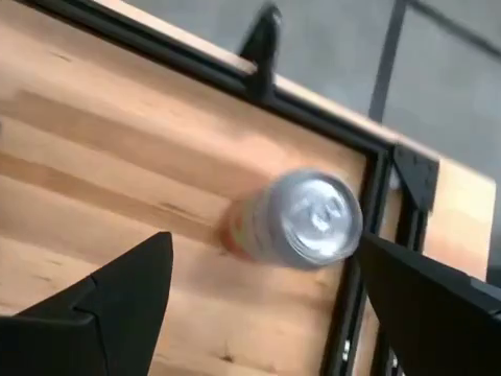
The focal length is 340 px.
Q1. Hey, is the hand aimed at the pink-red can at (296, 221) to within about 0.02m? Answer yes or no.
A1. No

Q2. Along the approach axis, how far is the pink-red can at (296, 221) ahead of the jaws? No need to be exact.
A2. About 8cm

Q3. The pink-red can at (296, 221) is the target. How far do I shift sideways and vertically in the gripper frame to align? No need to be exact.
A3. Right: 2cm; down: 3cm

